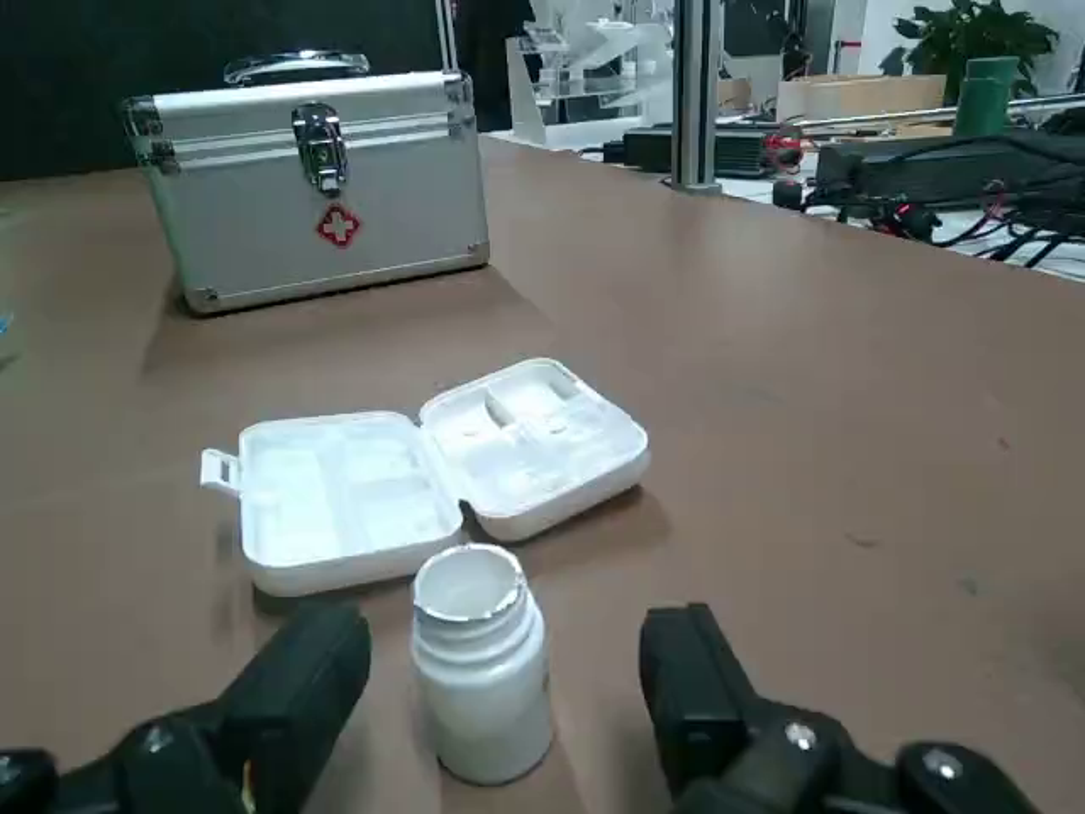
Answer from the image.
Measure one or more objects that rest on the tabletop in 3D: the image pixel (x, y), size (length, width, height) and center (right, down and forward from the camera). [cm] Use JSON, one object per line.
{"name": "white plastic bottle", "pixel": [478, 631], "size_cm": [3.0, 2.9, 5.5], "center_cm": [-1.4, 6.7, 16.4]}

